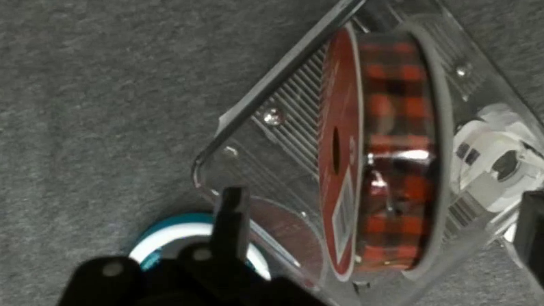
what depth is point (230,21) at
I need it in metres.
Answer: 0.231 m
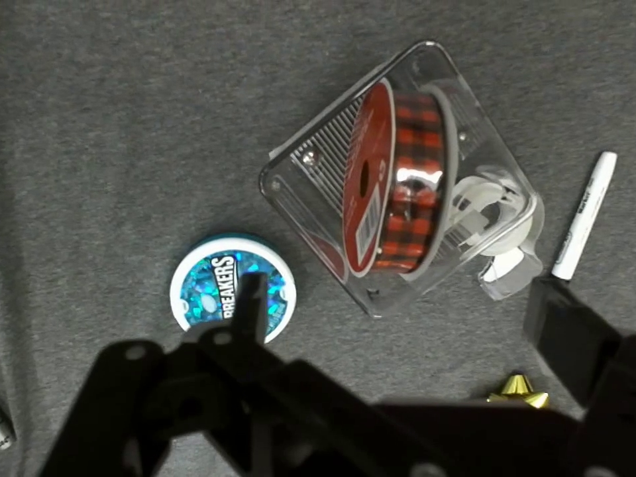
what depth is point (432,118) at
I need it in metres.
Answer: 0.210 m
